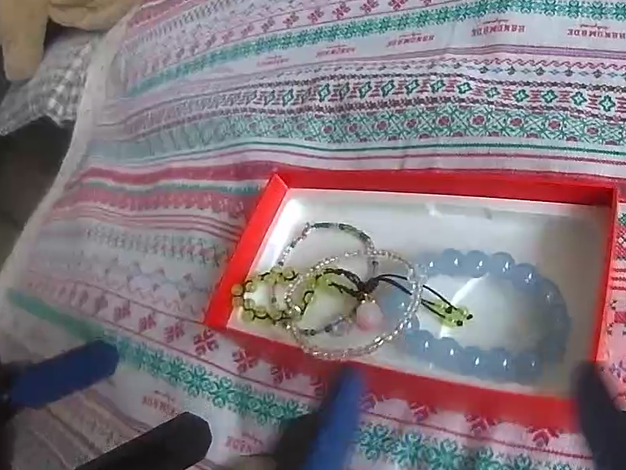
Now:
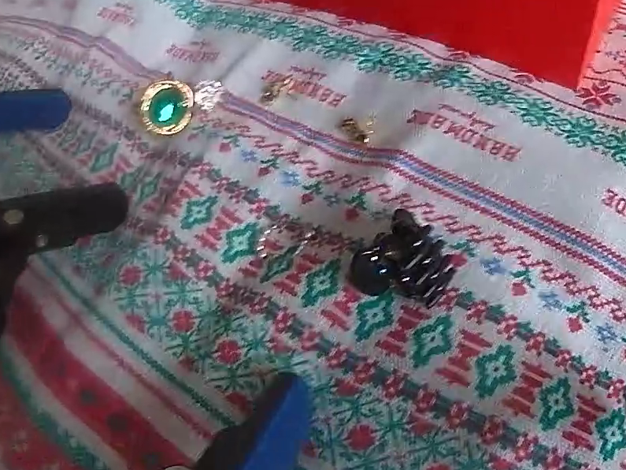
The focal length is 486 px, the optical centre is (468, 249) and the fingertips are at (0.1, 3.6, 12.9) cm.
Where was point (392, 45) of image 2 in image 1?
[419, 434]
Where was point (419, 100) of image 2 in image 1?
out of view
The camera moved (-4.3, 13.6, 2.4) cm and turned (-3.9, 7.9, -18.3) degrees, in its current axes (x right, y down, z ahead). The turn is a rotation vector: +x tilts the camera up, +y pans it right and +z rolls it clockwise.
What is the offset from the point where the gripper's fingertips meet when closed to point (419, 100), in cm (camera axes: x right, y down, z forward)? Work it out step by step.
In image 1: out of view, so can't triangulate
Depth ≈ 16.6 cm
Right of the camera ≈ -1.7 cm
Down from the camera ≈ -5.3 cm
Offset = (right, down, depth) - fingertips = (-1.7, -5.3, 16.6) - (0.1, 3.6, 12.9) = (-1.8, -8.9, 3.7) cm
Would closing now pinch that exact spot? no
